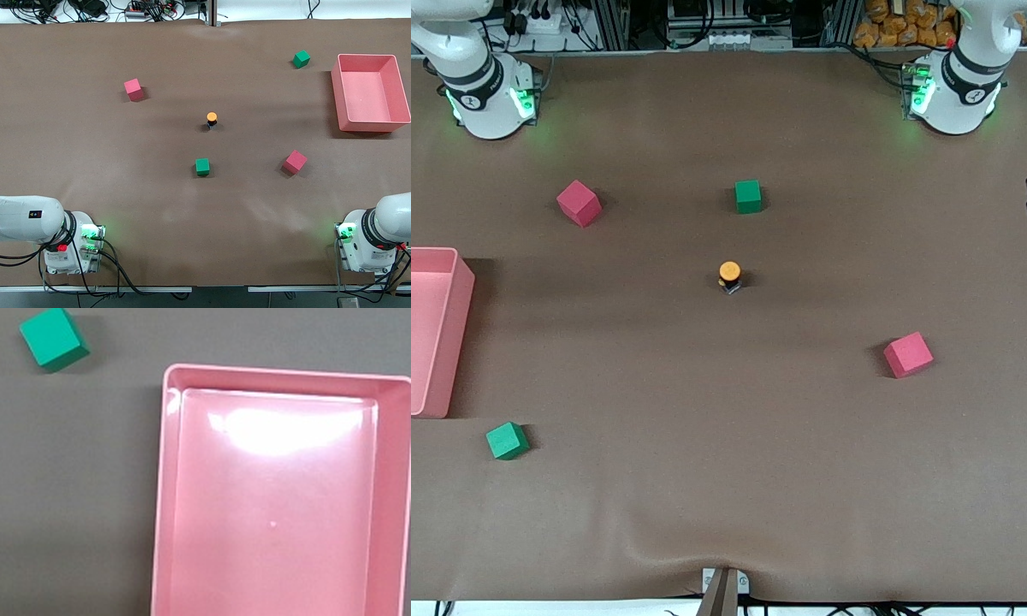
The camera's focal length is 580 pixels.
The vector from the point at x=380, y=567 to the pink bin at x=396, y=547 has a length of 4.6 cm.
The vector from the point at x=396, y=352 to the point at x=296, y=327 has a length of 11.5 cm.
The vector from the point at x=205, y=605 to the point at x=92, y=499 has a length of 17.5 cm.
The vector from the point at x=355, y=578 to the point at x=393, y=422 has a length of 18.0 cm.
The camera sees the pink bin at x=396, y=547 at a depth of 57.4 cm.
